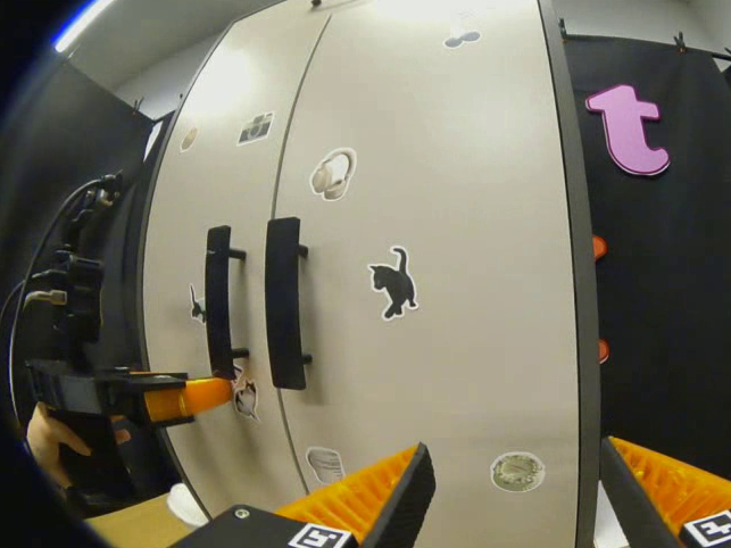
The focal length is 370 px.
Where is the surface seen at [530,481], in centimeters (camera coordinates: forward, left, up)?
(21.5, -10.7, -18.2)

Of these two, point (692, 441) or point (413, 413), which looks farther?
point (692, 441)

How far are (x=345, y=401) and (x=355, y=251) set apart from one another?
128 millimetres

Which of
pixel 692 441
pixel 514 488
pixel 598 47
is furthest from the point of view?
pixel 598 47

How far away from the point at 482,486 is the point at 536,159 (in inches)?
11.48

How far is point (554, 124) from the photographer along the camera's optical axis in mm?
238

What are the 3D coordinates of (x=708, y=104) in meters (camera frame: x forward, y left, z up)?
(0.579, -0.906, 0.592)

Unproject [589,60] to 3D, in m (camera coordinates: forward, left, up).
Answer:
(0.761, -0.587, 0.748)

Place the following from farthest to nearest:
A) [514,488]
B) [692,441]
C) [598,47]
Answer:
[598,47] → [692,441] → [514,488]

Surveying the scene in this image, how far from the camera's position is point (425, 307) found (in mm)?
254

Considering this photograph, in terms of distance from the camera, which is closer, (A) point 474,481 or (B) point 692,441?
(A) point 474,481

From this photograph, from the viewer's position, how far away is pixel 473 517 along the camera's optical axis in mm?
227

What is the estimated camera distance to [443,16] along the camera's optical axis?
0.300m

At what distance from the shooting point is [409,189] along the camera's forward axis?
26.7 centimetres

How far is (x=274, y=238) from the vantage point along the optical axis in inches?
9.81

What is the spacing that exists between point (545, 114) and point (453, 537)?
41.3 cm

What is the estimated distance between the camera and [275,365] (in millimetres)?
241

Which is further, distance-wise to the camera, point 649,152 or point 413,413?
point 649,152

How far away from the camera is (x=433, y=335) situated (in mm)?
251

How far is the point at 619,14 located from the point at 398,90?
173.0 cm

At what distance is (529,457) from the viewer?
0.719 feet

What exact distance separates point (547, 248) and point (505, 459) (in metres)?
0.184

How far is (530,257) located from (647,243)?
67.7 centimetres
